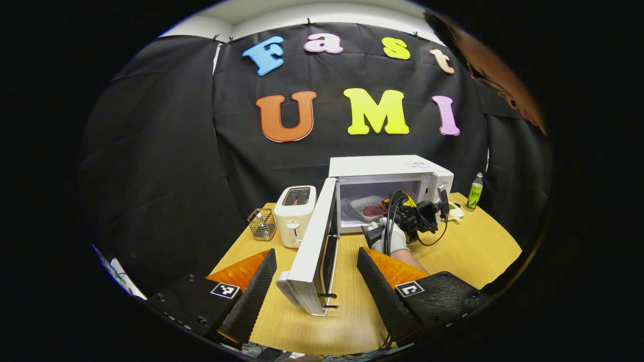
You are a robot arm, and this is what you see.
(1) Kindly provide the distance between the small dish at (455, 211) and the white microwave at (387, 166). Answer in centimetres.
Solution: ~43.5 centimetres
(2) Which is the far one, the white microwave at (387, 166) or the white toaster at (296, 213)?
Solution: The white microwave
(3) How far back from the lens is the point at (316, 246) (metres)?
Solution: ~0.187 metres
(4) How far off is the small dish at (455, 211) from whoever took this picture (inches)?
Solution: ~20.7 inches
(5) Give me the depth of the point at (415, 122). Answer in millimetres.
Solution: ~725 millimetres
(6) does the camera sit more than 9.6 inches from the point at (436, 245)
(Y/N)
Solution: Y
